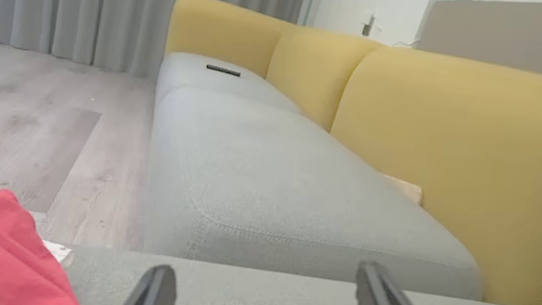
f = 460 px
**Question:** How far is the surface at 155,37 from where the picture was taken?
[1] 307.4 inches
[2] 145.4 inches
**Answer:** 2

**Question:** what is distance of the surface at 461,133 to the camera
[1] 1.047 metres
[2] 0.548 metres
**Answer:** 1

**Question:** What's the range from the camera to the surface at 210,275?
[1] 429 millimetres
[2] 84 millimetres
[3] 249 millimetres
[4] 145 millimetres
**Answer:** 1

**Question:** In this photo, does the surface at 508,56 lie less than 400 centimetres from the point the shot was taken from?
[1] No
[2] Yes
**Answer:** 2

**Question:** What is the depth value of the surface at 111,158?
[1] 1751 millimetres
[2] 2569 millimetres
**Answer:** 1

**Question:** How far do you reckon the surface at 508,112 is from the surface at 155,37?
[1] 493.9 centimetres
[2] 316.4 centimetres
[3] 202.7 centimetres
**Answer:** 2

